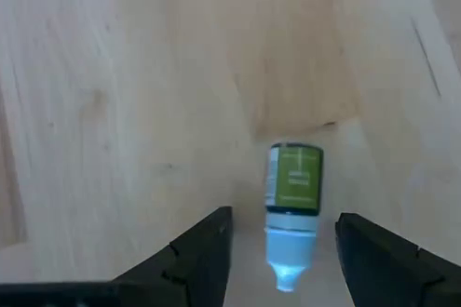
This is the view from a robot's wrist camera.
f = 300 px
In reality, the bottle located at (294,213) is 1.8 cm wide.
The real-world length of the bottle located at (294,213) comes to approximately 5.2 cm.
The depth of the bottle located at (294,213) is 10.4 cm.
